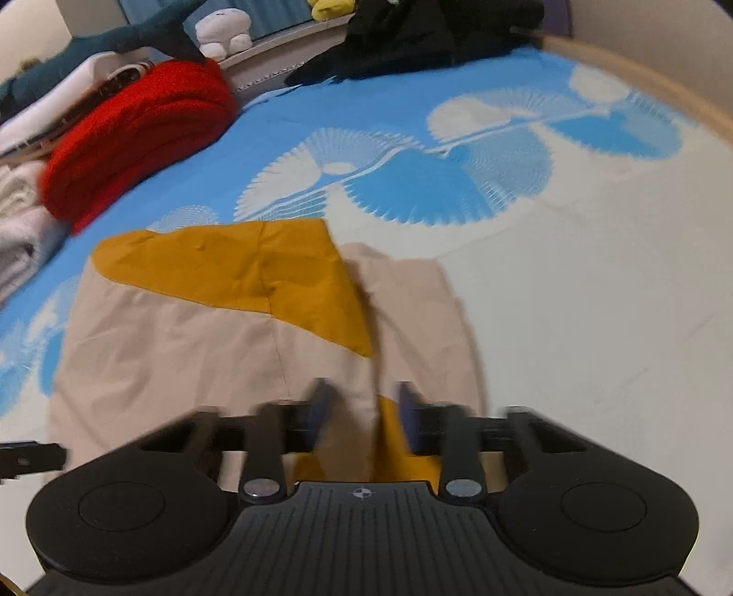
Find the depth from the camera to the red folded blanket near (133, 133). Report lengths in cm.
In camera coordinates, the red folded blanket near (133, 133) has a depth of 57.5 centimeters.
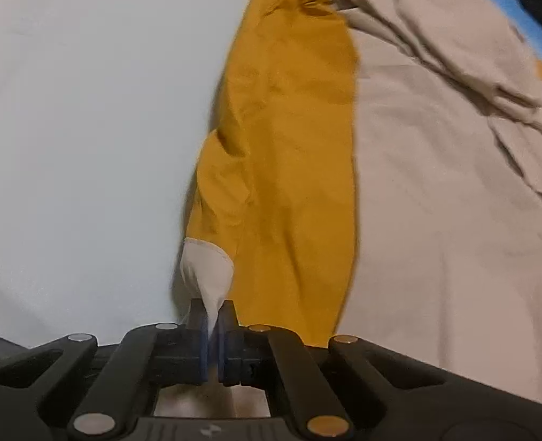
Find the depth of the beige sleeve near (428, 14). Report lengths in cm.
In camera coordinates, the beige sleeve near (428, 14) has a depth of 40.1 centimeters.
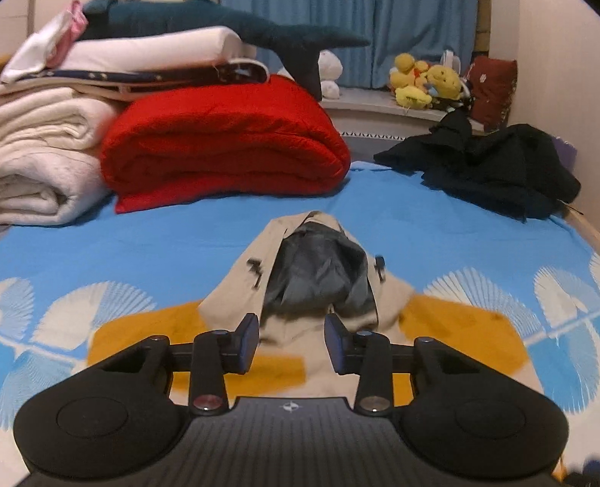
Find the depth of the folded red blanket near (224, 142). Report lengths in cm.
In camera coordinates, the folded red blanket near (224, 142) has a depth of 52.3 centimeters.
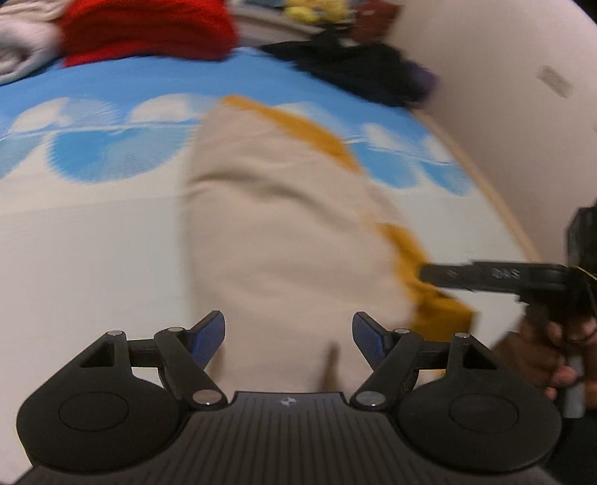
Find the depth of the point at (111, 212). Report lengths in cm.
In camera coordinates, the point at (111, 212) has a depth of 28.8 centimeters.
